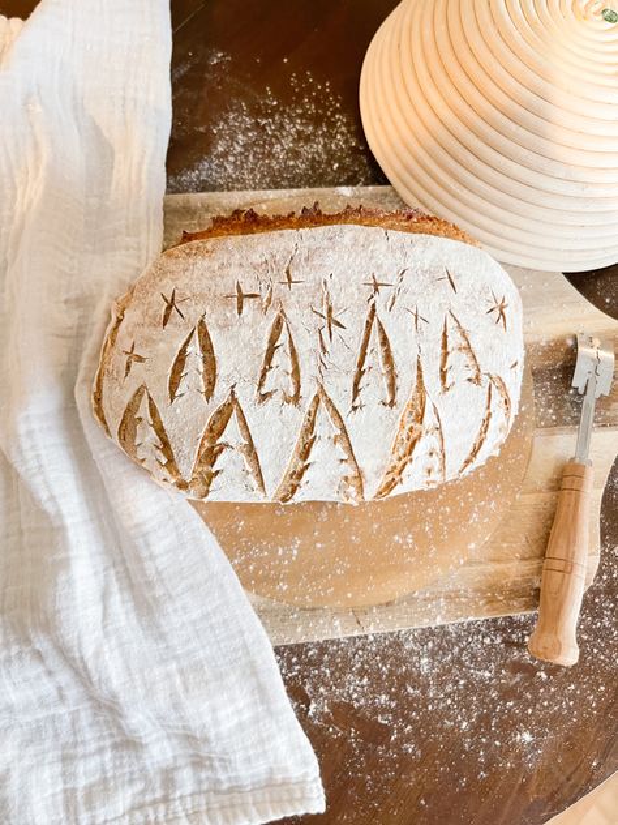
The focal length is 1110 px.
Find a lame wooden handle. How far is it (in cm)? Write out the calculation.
Position in the image: (565, 571)
Endpoints: (554, 662), (578, 464)
Apparent size = sqrt((578 - 554)^2 + (662 - 464)^2) = 199 px
Actual size ≈ 12.0 cm
Depth = focal length * actual size / apparent size = 1110 * 12.0 / 199 = 66.9 cm
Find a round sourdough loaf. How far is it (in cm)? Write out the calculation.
Position in the image: (313, 357)
Endpoints: (98, 380), (520, 337)
Apparent size = sqrt((520 - 98)^2 + (380 - 337)^2) = 424 px
Actual size ≈ 22.2 cm
Depth = focal length * actual size / apparent size = 1110 * 22.2 / 424 = 58.1 cm
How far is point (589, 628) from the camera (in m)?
0.712
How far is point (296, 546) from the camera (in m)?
0.654
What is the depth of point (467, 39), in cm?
60.7
